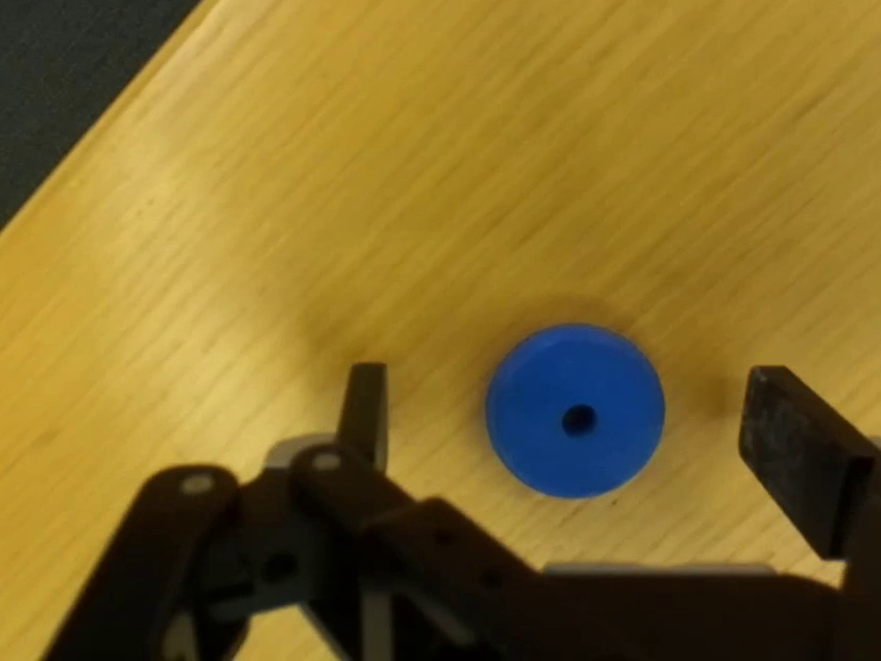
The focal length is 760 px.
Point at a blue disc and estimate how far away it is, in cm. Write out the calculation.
Pixel: (573, 388)
Endpoints: (513, 349), (636, 472)
Span in pixels = √((636 − 513)² + (472 − 349)²) = 174 px
True span ≈ 3.8 cm
Distance from the camera = focal length × true span / span in pixels = 760 × 3.8 / 174 = 16.6 cm
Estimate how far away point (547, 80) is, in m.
0.154
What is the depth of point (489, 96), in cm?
15.4
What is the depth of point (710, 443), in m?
0.173
